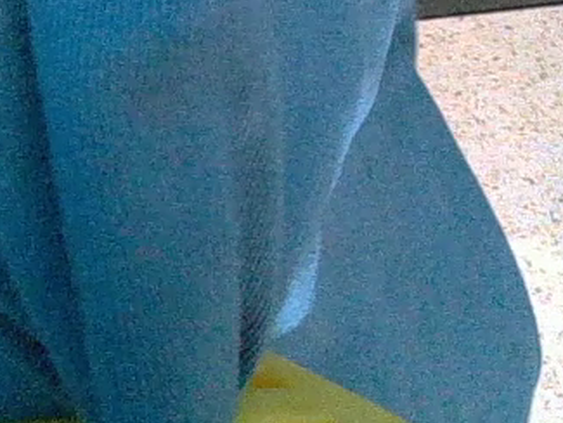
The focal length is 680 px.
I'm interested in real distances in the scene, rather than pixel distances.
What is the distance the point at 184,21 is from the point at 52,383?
3.8 centimetres

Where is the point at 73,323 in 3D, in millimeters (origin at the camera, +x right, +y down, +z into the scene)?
(-18, 10, 59)

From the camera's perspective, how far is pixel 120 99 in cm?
5.3

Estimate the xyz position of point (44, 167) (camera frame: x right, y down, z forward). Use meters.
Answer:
(-0.020, -0.004, 0.056)

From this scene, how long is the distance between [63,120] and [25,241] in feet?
0.04

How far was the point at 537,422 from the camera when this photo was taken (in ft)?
1.17

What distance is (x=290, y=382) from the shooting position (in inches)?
3.23

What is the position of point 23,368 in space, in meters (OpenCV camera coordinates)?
(-0.026, 0.016, 0.066)

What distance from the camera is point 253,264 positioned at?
69 millimetres

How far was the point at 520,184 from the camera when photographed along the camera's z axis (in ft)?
1.28

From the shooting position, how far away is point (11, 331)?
0.07 m

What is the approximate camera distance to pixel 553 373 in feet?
1.20

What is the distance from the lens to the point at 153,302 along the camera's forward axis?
0.183 ft

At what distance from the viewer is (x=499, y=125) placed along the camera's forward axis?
1.301 ft
